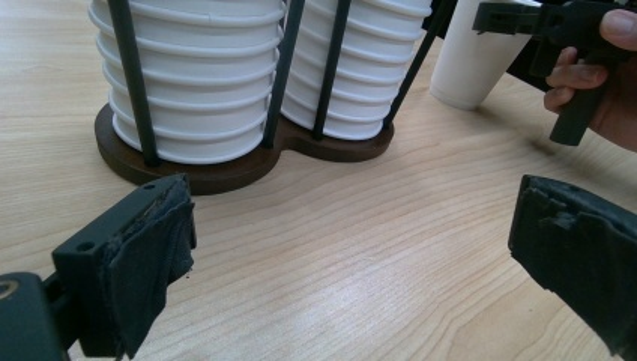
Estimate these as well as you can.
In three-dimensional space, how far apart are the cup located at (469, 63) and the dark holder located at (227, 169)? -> about 10.8 inches
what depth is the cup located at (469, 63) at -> about 12.9 inches
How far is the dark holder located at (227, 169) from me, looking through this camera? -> about 6.9 inches
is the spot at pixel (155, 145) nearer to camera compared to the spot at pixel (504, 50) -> yep
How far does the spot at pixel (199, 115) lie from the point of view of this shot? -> about 6.0 inches
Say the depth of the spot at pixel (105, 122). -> about 7.1 inches
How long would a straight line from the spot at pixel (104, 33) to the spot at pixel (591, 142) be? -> about 18.6 inches
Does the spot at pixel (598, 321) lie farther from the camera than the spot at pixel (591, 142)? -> nope
